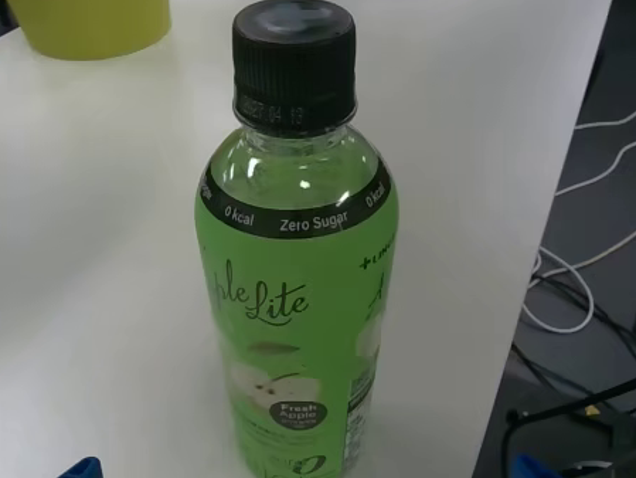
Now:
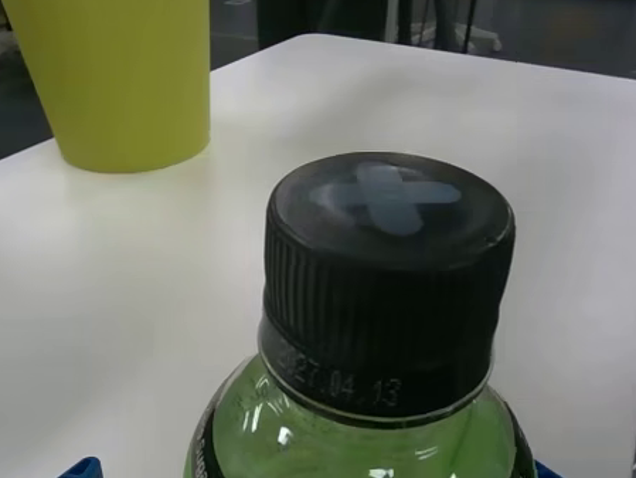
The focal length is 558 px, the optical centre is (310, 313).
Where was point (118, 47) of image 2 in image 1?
out of view
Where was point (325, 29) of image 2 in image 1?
out of view
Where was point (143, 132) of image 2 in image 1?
[108, 18]
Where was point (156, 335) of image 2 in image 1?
[145, 199]
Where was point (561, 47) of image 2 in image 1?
out of view
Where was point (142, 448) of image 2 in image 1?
[146, 283]
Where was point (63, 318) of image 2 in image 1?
[61, 190]
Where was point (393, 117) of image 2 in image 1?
out of view
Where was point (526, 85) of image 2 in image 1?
out of view
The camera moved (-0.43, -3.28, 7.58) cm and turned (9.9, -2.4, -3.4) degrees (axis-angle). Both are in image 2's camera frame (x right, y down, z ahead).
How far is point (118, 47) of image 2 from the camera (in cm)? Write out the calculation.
Match in image 1: out of view, so can't triangulate
Depth by eye: about 46.5 cm
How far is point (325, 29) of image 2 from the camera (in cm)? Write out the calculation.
Match in image 1: out of view, so can't triangulate
Depth by eye: about 145.7 cm
